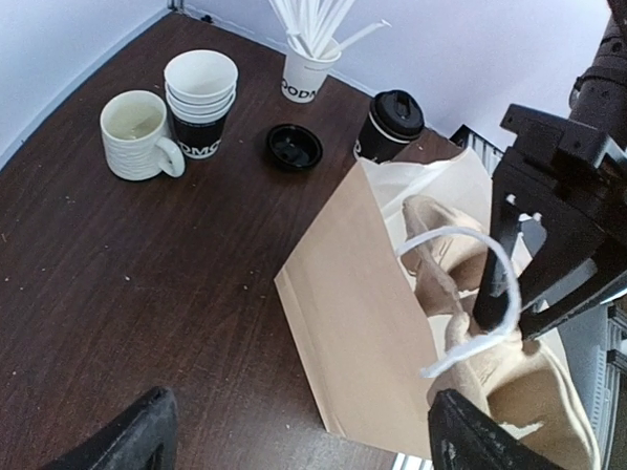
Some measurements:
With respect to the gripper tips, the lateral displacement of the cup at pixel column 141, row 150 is 21cm to the left.
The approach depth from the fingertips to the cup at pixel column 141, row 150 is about 35cm.
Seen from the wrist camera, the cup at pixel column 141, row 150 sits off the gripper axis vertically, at 1cm up.
